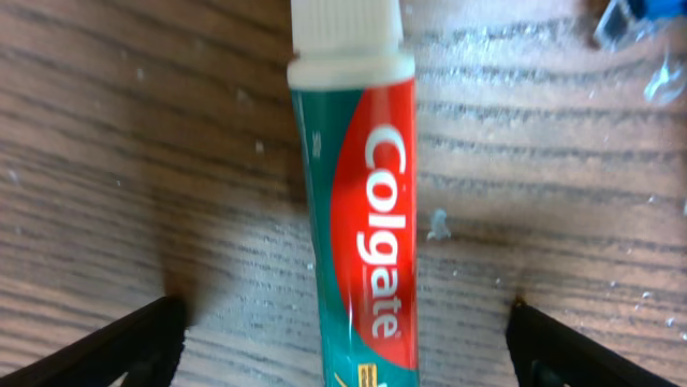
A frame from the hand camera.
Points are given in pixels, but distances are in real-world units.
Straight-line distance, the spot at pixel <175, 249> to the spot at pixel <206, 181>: 0.022 meters.
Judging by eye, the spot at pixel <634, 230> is 0.085 meters from the camera.
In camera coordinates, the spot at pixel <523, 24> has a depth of 0.067 meters.
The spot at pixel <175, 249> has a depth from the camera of 0.089 meters.
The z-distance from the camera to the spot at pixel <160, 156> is 0.079 meters.
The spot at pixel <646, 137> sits 0.076 meters from the camera.
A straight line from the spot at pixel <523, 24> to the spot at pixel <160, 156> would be 0.082 meters long.
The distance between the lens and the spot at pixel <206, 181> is 0.081 meters.
